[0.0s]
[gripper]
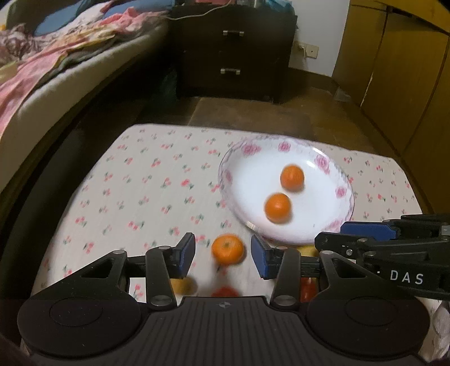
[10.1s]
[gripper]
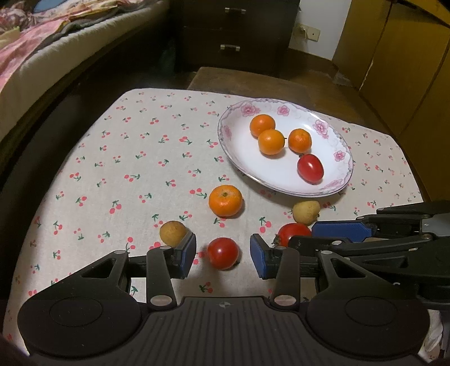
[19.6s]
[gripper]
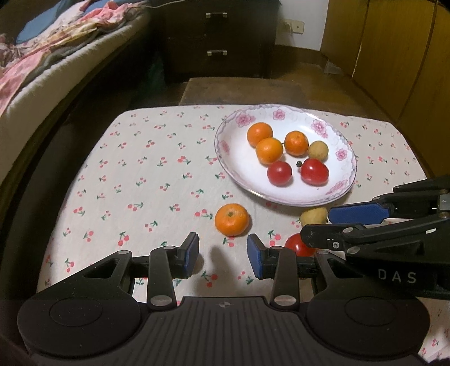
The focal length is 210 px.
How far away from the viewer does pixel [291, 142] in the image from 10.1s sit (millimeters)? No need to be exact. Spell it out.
Two hundred sixty-nine millimetres.
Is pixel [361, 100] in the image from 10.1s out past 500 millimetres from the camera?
Yes.
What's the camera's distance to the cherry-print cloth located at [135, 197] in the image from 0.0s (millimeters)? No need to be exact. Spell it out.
Two hundred sixty-four millimetres.
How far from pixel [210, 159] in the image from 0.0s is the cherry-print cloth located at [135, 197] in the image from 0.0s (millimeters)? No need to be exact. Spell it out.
One hundred twenty-nine millimetres.
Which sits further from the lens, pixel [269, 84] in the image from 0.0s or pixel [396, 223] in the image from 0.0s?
Pixel [269, 84] in the image from 0.0s.
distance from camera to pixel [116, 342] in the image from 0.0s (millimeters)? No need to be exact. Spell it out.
Thirty-eight millimetres.
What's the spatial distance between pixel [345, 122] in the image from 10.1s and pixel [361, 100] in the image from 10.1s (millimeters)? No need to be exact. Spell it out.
Eight hundred forty-three millimetres.
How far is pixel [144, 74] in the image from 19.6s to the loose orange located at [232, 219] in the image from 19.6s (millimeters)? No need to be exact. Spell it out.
Seven hundred thirty-five millimetres.
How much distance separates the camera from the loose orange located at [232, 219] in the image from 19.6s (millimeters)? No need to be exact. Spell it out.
Two hundred two millimetres.
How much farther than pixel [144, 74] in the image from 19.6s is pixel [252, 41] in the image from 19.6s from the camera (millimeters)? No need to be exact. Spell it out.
One hundred thirty-one millimetres.
